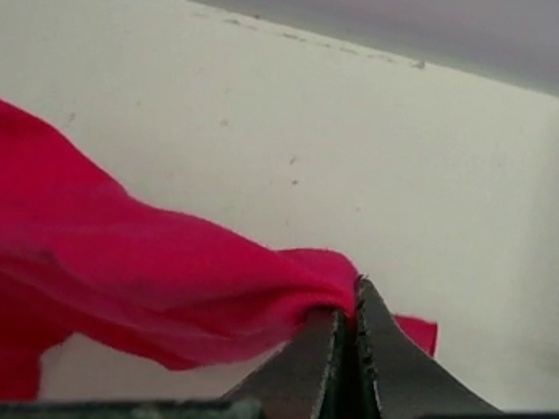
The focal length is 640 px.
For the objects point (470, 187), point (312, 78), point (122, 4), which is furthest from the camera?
point (122, 4)

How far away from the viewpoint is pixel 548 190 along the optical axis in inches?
25.50

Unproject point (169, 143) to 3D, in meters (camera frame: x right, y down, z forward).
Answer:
(-0.114, -0.070, 0.696)

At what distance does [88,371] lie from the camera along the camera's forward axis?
0.58 meters

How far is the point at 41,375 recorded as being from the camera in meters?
0.58

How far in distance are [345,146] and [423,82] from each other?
130 mm

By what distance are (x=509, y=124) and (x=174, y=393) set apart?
44.8 cm

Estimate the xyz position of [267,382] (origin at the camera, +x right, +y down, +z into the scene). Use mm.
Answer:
(-2, 24, 89)

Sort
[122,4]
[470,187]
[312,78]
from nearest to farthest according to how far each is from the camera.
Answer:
[470,187] < [312,78] < [122,4]

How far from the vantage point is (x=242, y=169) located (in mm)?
677

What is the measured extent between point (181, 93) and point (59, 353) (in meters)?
0.30

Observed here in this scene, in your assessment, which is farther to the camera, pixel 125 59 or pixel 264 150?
pixel 125 59

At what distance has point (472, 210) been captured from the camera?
641 millimetres

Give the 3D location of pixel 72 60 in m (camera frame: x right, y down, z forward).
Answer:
(-0.234, -0.170, 0.758)

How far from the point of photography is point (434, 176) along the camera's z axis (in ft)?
2.17

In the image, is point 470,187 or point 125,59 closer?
point 470,187

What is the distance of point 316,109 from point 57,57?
0.30 m

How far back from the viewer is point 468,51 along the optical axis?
28.83 inches

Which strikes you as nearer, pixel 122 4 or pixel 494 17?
pixel 494 17

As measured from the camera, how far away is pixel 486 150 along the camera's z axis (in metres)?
0.68

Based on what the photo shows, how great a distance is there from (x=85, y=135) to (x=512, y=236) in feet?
1.51

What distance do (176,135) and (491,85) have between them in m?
0.36

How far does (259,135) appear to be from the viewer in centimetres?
69.8
